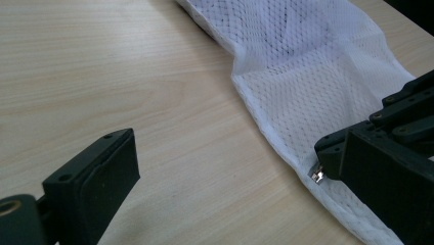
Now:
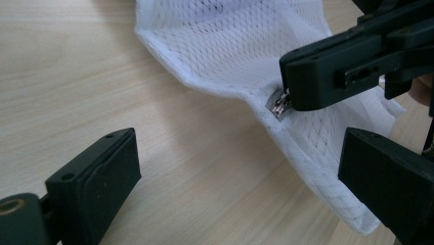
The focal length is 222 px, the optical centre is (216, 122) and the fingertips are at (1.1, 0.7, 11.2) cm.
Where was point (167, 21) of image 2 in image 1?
[252, 67]
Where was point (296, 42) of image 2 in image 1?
[359, 76]
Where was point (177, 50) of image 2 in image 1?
[257, 89]
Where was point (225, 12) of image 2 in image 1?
[295, 55]
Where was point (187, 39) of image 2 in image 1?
[265, 79]
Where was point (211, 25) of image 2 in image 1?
[284, 66]
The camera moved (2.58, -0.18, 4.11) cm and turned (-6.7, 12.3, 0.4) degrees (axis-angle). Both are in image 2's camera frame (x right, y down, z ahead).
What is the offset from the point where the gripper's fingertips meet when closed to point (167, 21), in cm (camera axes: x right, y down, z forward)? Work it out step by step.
Same point in image 1: (252, 67)
Lens distortion: small
Without the rotation = (252, 67) rotated by (6.7, -12.3, -0.4) degrees = (204, 39)
Shift in x = 204 − 167 = 37 px
Pixels from centre = 204 − 216 = -12 px
Depth = (focal length × move right − pixels from centre × move ahead) ÷ shift = (222 × 2.58 − (-12) × 4.11) ÷ 37 = (572.76 − (-49.32)) ÷ 37 = 622.08 ÷ 37 = 16.8 cm
Right of the camera = (x − centre x) × depth ÷ focal length = (167 − 216) × 16.8 ÷ 222 = -3.7 cm
Down from the camera = (y − centre y) × depth ÷ focal length = (21 − 122) × 16.8 ÷ 222 = -7.6 cm
Offset = (right, down, depth) − fingertips = (-3.7, -7.6, 16.8) − (1.1, 0.7, 11.2) = (-4.8, -8.3, 5.6) cm
Between the fingers? no
